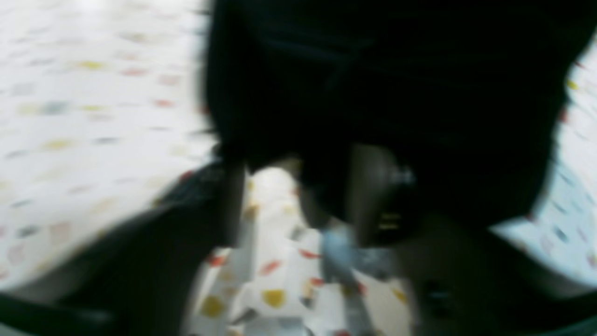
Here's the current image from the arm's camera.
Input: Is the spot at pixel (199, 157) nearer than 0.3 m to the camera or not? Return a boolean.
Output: true
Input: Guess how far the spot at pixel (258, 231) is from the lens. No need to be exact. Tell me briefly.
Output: 0.16 m from the camera.
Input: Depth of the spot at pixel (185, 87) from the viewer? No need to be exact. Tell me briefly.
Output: The camera is 0.18 m from the spot at pixel (185, 87).
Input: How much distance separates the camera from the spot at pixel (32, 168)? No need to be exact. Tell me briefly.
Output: Approximately 0.17 m.
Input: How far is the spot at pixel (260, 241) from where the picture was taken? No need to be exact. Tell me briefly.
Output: Looks like 0.16 m.
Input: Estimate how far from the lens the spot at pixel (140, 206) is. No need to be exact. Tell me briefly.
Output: The camera is 0.16 m from the spot at pixel (140, 206).
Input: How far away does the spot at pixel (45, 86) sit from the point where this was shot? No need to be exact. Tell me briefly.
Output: It's about 0.18 m away.
